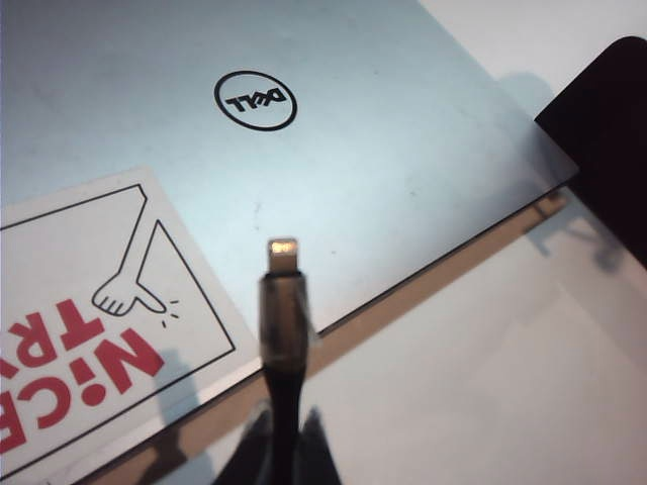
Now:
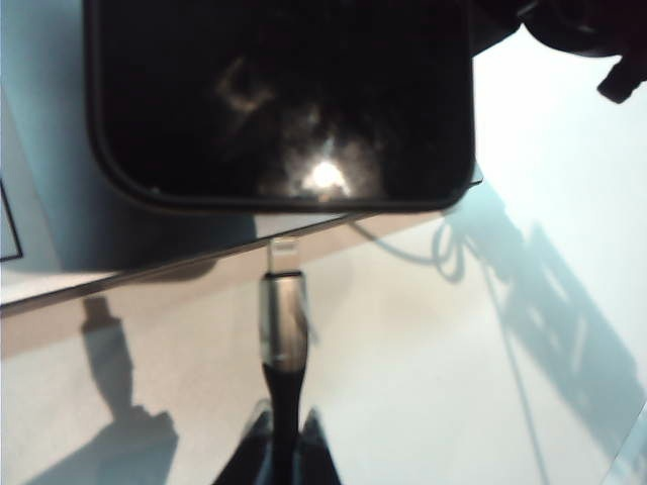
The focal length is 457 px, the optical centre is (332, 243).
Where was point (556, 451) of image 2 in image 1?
out of view
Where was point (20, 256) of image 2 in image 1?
[234, 349]
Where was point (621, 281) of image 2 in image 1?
out of view
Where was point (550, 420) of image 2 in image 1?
out of view
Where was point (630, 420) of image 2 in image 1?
out of view
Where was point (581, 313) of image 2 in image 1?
out of view
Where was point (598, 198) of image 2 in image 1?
out of view
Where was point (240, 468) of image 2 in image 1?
on the gripper
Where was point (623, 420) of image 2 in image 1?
out of view
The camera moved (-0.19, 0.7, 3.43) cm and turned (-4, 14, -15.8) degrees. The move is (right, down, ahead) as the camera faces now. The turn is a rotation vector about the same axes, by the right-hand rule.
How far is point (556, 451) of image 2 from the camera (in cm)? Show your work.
Match in image 1: out of view, so can't triangulate
Depth by eye ≈ 25.9 cm
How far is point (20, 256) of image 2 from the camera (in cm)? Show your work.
Match in image 1: (234, 349)
Lens distortion: small
Corrected for the turn = (234, 349) rotated by (4, -14, 15.8) degrees = (88, 275)
Disparity in x = 88 - 20 = 68 px
Pixels from centre = 88 - 332 = -244 px
Depth = (focal length · move right - pixels from centre · move ahead) / disparity = (457 · (-0.19) - (-244) · 3.43) / 68 = (-86.83 - (-836.92)) / 68 = 750.09 / 68 = 11.0 cm
